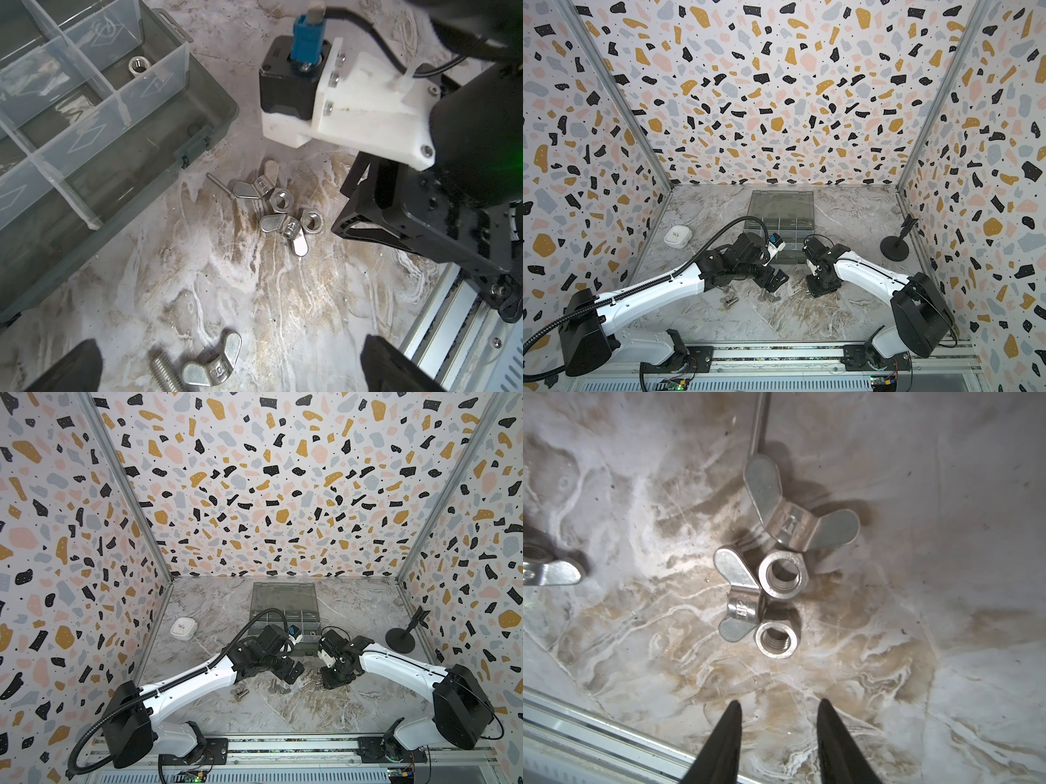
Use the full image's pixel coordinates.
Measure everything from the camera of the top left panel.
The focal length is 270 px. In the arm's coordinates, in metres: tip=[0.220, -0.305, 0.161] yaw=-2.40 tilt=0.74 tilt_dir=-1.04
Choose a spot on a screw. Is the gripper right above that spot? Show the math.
Screw: pixel (174, 385)
Where the gripper would land: (201, 309)
Offset right in the picture ≈ -0.020 m
Offset up in the picture ≈ -0.050 m
Picture right, in the arm's axes = (cos(yaw), sin(yaw)) = (cos(-2.40), sin(-2.40)) = (-0.737, -0.675)
Picture up, in the arm's axes = (-sin(yaw), cos(yaw)) = (0.675, -0.737)
Move = offset right × picture right + offset up × picture up = -0.020 × (-0.737, -0.675) + (-0.050) × (0.675, -0.737) = (-0.019, 0.050) m
New position = tip + move = (0.220, -0.305) + (-0.019, 0.050) = (0.201, -0.255) m
Length of the move = √((-0.019)² + 0.050²) = 0.053 m
Lined up (within 0.02 m)? 0.053 ≥ 0.02, so no
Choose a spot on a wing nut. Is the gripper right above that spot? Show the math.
Wing nut: pixel (212, 365)
Where the gripper would land: (201, 309)
Offset right in the picture ≈ 0.009 m
Offset up in the picture ≈ -0.039 m
Picture right, in the arm's axes = (cos(yaw), sin(yaw)) = (cos(-2.40), sin(-2.40)) = (-0.737, -0.675)
Picture up, in the arm's axes = (-sin(yaw), cos(yaw)) = (0.675, -0.737)
Move = offset right × picture right + offset up × picture up = 0.009 × (-0.737, -0.675) + (-0.039) × (0.675, -0.737) = (-0.033, 0.023) m
New position = tip + move = (0.220, -0.305) + (-0.033, 0.023) = (0.187, -0.282) m
Length of the move = √((-0.033)² + 0.023²) = 0.040 m
Lined up (within 0.02 m)? 0.040 ≥ 0.02, so no
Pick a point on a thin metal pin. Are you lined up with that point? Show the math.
Thin metal pin: pixel (221, 186)
Where the gripper would land: (201, 309)
Offset right in the picture ≈ 0.017 m
Offset up in the picture ≈ 0.108 m
Picture right, in the arm's axes = (cos(yaw), sin(yaw)) = (cos(-2.40), sin(-2.40)) = (-0.737, -0.675)
Picture up, in the arm's axes = (-sin(yaw), cos(yaw)) = (0.675, -0.737)
Move = offset right × picture right + offset up × picture up = 0.017 × (-0.737, -0.675) + 0.108 × (0.675, -0.737) = (0.060, -0.091) m
New position = tip + move = (0.220, -0.305) + (0.060, -0.091) = (0.280, -0.396) m
Length of the move = √(0.060² + (-0.091)²) = 0.109 m
Lined up (within 0.02 m)? 0.109 ≥ 0.02, so no
